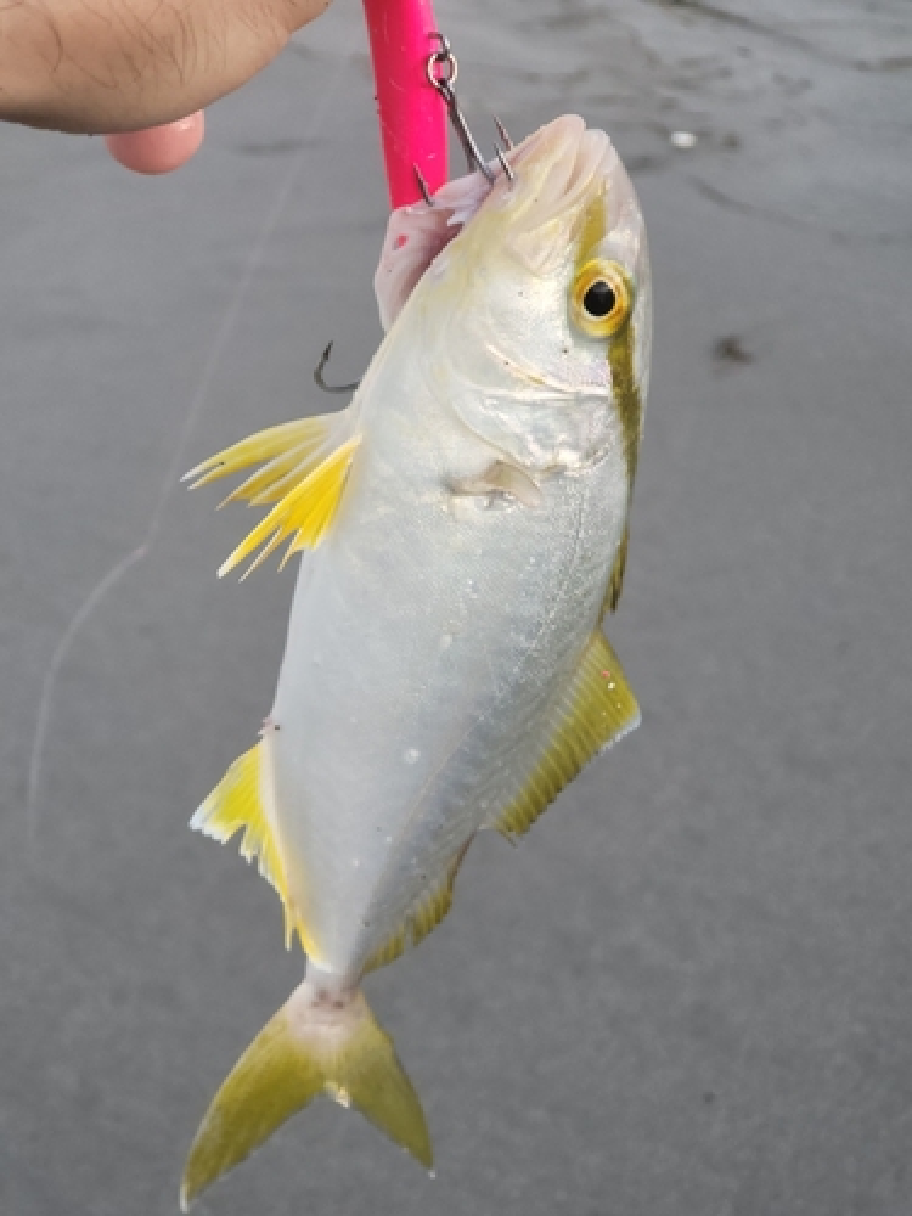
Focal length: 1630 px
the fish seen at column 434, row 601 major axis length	23.5 cm
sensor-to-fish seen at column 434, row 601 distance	33.3 cm
